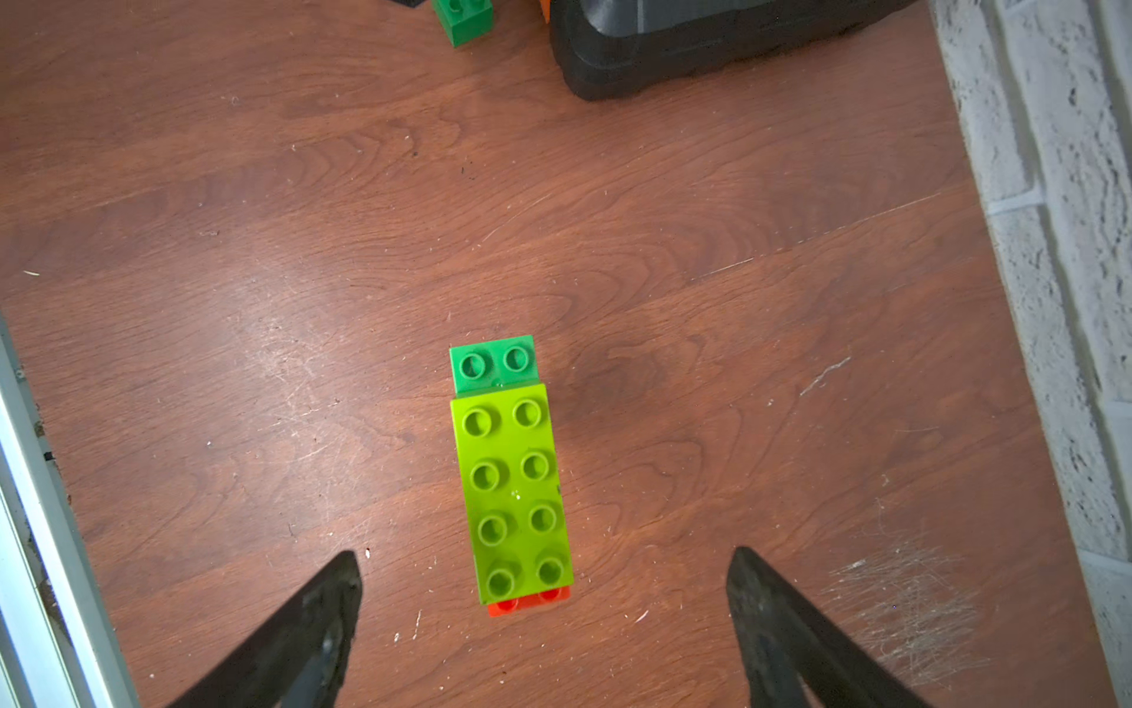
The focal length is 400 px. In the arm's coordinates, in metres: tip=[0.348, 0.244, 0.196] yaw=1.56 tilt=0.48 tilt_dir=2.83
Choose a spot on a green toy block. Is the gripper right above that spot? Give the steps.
Green toy block: at (512, 490)
Spot straight below the gripper: (533, 513)
Offset right in the image ≈ -0.007 m
Offset up in the image ≈ 0.006 m
Image right, in the arm's axes = (cos(yaw), sin(yaw)) = (cos(1.56), sin(1.56)) = (0.011, 1.000)
Image up, in the arm's axes = (-sin(yaw), cos(yaw)) = (-1.000, 0.011)
Move = offset right * image right + offset up * image up = -0.007 * (0.011, 1.000) + 0.006 * (-1.000, 0.011) = (-0.006, -0.007) m
Goal = tip + move = (0.348, 0.244) + (-0.006, -0.007) = (0.342, 0.237) m
Distance to move = sqrt((-0.006)^2 + (-0.007)^2) = 0.009 m
Lined up (within 0.02 m)? 0.009 < 0.02, so yes
